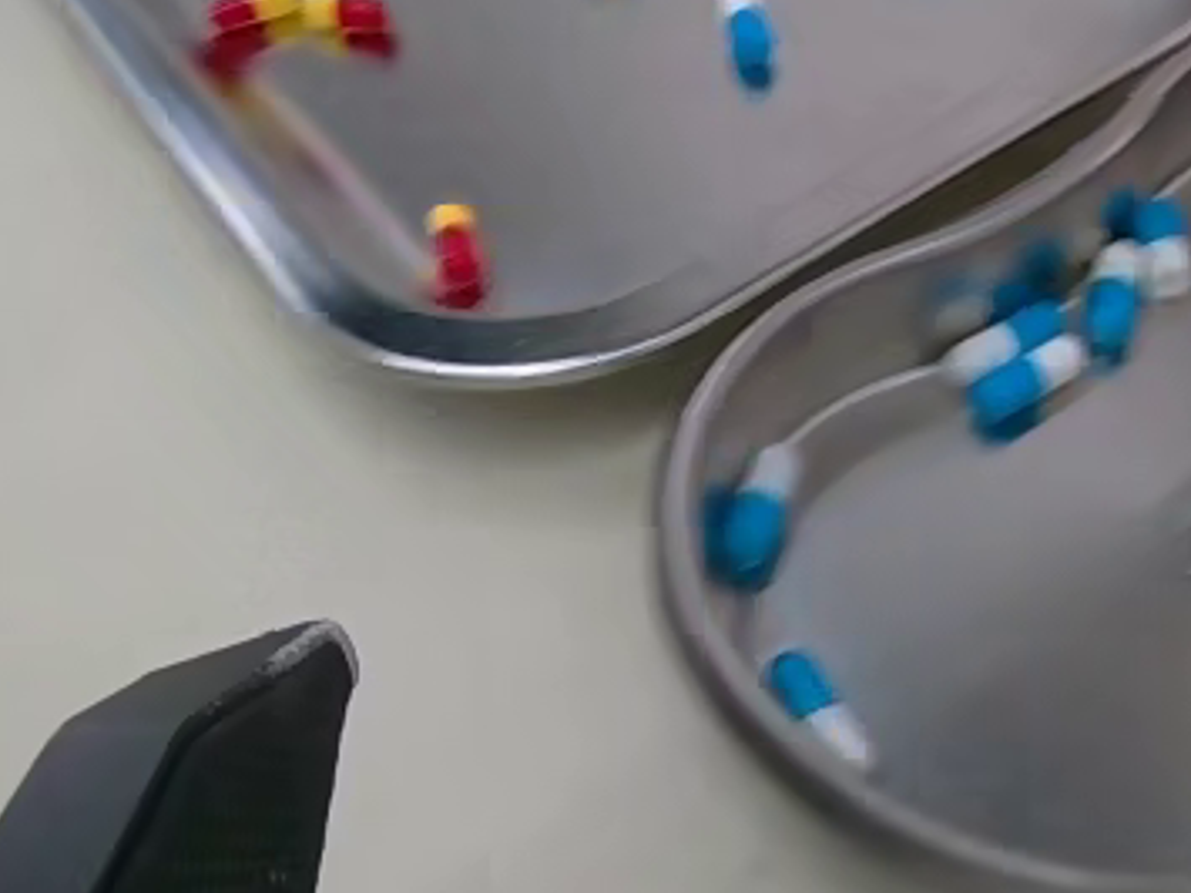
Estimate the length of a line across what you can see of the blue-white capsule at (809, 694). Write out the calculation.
Physical span ≈ 1.8 cm
Edge pixels: (774, 658), (871, 756)
Apparent span = √((871 - 774)² + (756 - 658)²) = 138 px
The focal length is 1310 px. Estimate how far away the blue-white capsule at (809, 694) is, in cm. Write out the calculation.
Depth = focal length × physical span / apparent span = 1310 × 1.8 / 138 = 17.1 cm
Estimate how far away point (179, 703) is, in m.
0.075
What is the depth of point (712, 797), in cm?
17.8
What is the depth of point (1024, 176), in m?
0.214
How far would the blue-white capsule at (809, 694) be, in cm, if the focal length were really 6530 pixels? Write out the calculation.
Depth = focal length × physical span / apparent span = 6530 × 1.8 / 138 = 85.2 cm
